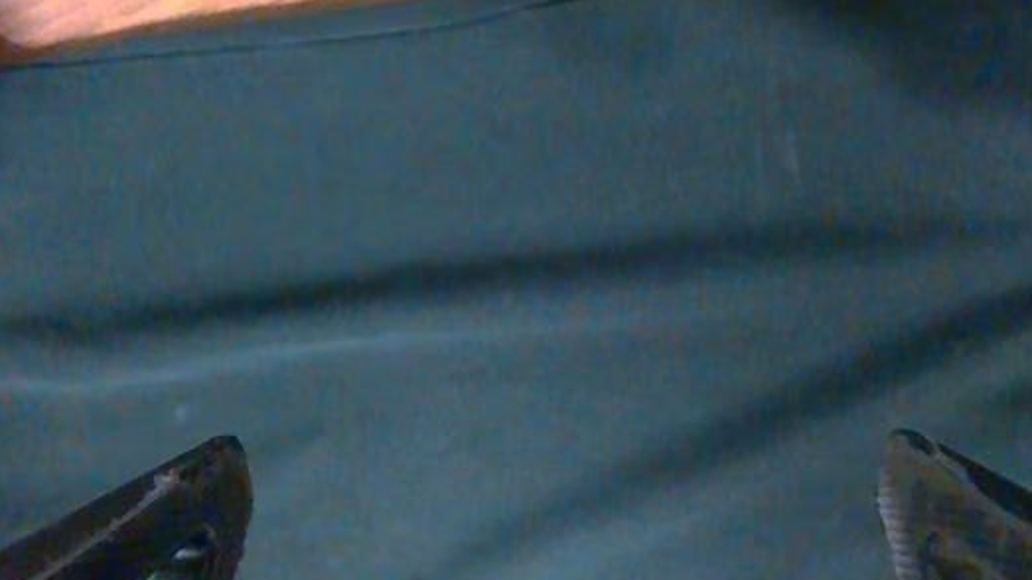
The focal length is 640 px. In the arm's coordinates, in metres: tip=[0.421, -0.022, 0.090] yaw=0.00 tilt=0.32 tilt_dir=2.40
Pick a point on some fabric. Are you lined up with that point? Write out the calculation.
Fabric: pixel (553, 243)
Going straight down, the gripper lands at: (639, 299)
Offset right in the image ≈ -0.026 m
Offset up in the image ≈ 0.016 m
Image right, in the arm's axes = (cos(yaw), sin(yaw)) = (cos(0.00), sin(0.00)) = (1.000, 0.000)
Image up, in the arm's axes = (-sin(yaw), cos(yaw)) = (0.000, 1.000)
Move = offset right × image right + offset up × image up = -0.026 × (1.000, 0.000) + 0.016 × (0.000, 1.000) = (-0.026, 0.016) m
New position = tip + move = (0.421, -0.022) + (-0.026, 0.016) = (0.395, -0.006) m
Distance to move = √((-0.026)² + 0.016²) = 0.031 m
Lined up (within 0.02 m)? 0.031 ≥ 0.02, so no
